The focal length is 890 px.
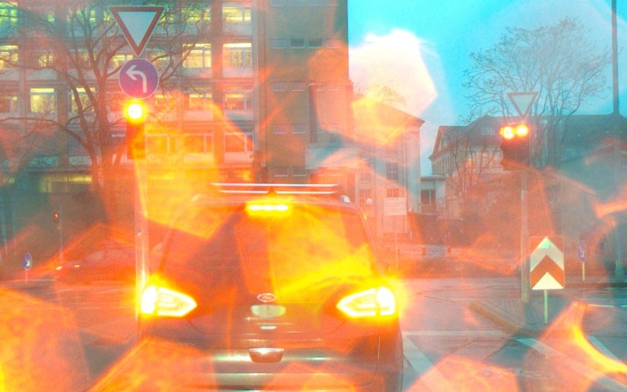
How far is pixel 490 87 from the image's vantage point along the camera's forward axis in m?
13.4

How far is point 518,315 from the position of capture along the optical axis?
1319cm

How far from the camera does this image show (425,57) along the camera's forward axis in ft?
54.2

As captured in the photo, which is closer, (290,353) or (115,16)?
(290,353)

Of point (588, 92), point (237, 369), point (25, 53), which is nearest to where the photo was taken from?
point (237, 369)

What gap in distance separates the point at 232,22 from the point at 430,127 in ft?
15.4

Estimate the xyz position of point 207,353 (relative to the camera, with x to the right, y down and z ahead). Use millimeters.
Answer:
(-656, 929, 5482)

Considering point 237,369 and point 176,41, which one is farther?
point 176,41

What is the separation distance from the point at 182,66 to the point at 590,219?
6456mm

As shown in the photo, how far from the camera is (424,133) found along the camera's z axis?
54.5ft

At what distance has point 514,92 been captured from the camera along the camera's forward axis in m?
16.3

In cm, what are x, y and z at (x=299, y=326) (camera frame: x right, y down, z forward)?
(-8, 77, 548)

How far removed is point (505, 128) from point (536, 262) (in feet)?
6.45

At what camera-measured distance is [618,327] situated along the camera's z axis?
12.8 m

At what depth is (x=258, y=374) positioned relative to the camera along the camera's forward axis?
214 inches

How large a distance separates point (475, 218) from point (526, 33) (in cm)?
271

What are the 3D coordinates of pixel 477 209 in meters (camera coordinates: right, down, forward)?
(2.48, 0.19, 13.42)

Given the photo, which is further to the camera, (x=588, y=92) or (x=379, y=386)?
(x=588, y=92)

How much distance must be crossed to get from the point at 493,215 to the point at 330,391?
27.5 ft

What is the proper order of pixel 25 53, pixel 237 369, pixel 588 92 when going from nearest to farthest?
1. pixel 237 369
2. pixel 25 53
3. pixel 588 92

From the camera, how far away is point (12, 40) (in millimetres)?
13000

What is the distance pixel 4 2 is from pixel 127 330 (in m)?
8.94

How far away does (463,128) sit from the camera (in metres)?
13.5
